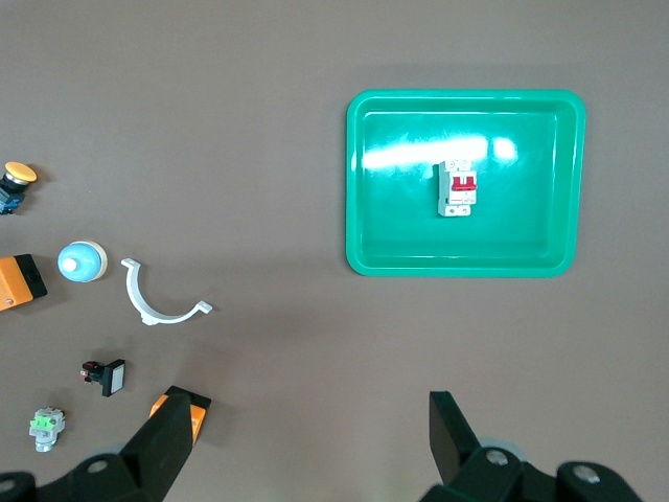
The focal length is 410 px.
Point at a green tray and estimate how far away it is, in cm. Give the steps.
Location: (518, 138)
Endpoints: (347, 183), (579, 183)
Size in the image = 579 - 347 = 232 px
Physical size ≈ 32.8 cm
Depth = focal length × physical size / size in the image = 410 × 32.8 / 232 = 58.0 cm
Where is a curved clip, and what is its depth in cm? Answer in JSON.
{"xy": [152, 318], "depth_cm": 62.4}
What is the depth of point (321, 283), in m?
0.627
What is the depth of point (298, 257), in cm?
62.3
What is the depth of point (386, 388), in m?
0.649
